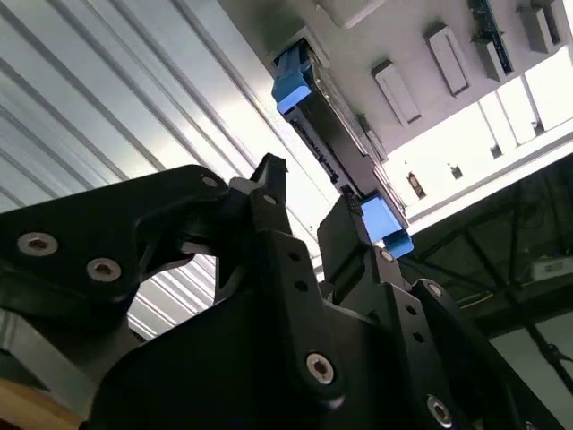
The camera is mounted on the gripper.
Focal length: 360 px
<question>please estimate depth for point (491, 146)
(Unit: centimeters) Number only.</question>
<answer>34.1</answer>
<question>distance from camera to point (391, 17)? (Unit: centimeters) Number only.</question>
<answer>27.6</answer>
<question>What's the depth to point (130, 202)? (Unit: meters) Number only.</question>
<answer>0.084</answer>
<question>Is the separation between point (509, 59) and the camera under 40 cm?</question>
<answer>yes</answer>
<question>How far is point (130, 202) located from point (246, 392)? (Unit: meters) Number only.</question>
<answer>0.050</answer>
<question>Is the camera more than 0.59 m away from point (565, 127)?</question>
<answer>no</answer>
